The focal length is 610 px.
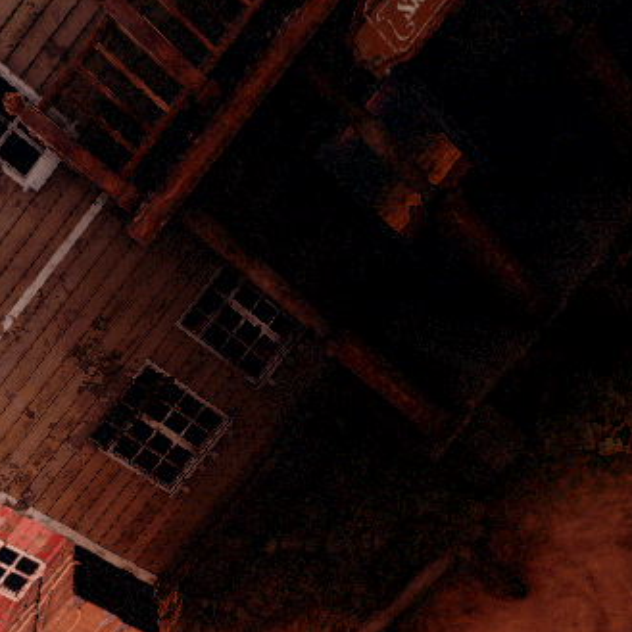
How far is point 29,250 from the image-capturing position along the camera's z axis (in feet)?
24.3

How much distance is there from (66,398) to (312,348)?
3.46 m

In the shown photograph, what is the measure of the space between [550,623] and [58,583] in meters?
8.18

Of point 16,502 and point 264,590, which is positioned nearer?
point 16,502

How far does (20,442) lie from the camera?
774 centimetres

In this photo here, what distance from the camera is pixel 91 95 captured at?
7.38 metres

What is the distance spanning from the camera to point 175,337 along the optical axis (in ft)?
26.9

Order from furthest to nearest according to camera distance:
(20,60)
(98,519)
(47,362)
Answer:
(98,519) → (47,362) → (20,60)

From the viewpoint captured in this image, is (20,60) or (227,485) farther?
(227,485)

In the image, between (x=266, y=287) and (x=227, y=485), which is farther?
(x=227, y=485)

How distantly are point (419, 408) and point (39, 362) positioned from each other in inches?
189

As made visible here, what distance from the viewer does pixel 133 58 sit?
747 cm

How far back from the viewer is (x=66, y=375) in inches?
307

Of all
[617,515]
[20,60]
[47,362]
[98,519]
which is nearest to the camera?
[617,515]

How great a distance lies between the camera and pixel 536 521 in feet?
20.4

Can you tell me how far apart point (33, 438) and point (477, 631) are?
584 cm

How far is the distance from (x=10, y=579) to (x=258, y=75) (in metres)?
15.5

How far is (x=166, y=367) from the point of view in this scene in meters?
8.24

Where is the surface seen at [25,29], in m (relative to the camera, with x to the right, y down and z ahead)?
(-3.27, -3.16, 7.03)

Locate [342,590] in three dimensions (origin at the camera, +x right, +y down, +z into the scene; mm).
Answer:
(322, 3470, 7434)

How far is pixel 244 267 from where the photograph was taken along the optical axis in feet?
18.3

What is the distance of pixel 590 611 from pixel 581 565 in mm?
436

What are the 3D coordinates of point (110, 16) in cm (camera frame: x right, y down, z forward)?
(-148, -210, 451)
